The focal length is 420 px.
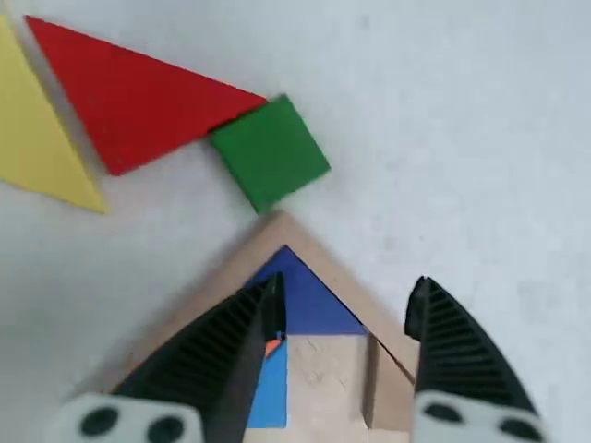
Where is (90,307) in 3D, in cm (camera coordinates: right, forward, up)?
(-8.6, 16.8, -3.5)

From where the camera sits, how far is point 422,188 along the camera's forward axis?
183 mm

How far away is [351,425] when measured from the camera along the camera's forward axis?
180mm

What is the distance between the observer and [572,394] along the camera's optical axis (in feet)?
0.629

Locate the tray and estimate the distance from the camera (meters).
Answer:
[325, 263], 0.171 meters

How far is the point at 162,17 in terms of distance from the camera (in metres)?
0.170

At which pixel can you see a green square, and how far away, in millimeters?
[270,152], 166 millimeters

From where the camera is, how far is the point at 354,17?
178mm

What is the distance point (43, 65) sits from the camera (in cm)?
16.5

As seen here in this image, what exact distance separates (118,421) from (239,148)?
11.2 cm

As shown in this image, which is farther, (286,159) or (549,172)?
(549,172)

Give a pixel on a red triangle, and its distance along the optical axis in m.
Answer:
(130, 97), 0.163 m

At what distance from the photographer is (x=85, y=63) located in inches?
6.38

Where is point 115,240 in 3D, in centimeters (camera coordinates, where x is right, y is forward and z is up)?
(-7.6, 16.9, -0.8)

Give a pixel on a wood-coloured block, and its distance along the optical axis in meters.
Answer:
(387,398), 0.174 meters

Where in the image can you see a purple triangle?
(309, 299)

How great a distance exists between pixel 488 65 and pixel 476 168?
46 millimetres

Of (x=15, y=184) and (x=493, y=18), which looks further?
(x=493, y=18)

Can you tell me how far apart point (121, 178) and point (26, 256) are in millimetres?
48

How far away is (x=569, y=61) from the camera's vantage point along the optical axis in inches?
7.44

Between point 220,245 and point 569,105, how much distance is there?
6.62 inches

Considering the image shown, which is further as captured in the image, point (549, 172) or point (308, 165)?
point (549, 172)

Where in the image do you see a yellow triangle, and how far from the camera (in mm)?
(37, 149), 160 mm
